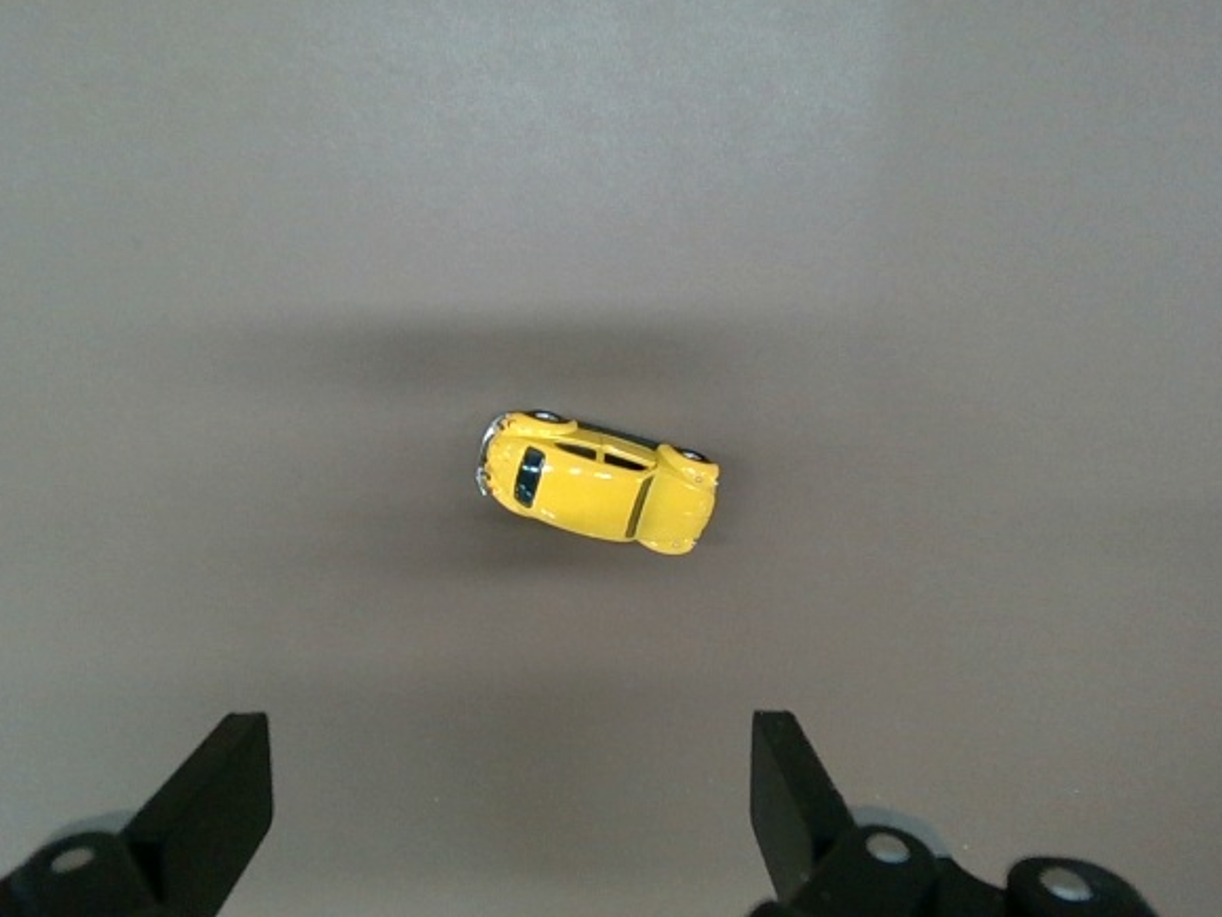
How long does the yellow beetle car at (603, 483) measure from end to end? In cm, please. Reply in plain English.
Maybe 10.7 cm.

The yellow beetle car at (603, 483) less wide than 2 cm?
no

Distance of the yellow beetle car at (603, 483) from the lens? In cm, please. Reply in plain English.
The camera is 34.7 cm from the yellow beetle car at (603, 483).

